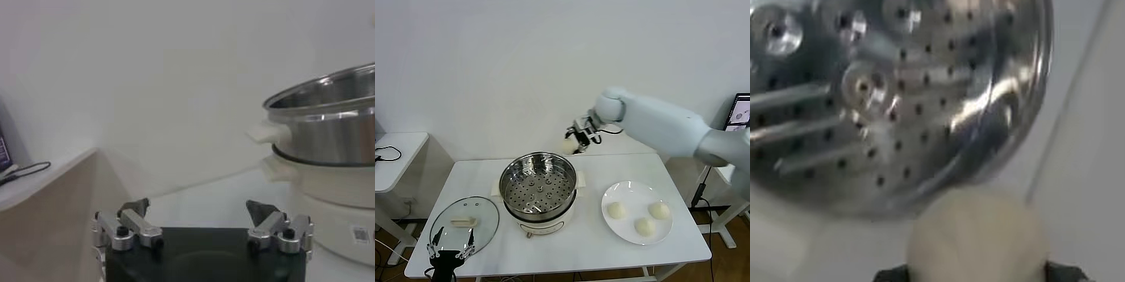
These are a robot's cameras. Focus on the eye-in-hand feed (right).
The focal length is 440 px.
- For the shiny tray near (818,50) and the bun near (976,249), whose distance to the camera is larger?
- the shiny tray
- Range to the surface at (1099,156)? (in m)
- 0.537 m
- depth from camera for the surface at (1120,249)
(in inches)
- 16.9 in
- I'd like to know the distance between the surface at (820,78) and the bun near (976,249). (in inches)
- 7.3 in
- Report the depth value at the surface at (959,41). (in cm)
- 37.5 cm
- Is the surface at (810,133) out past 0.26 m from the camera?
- yes
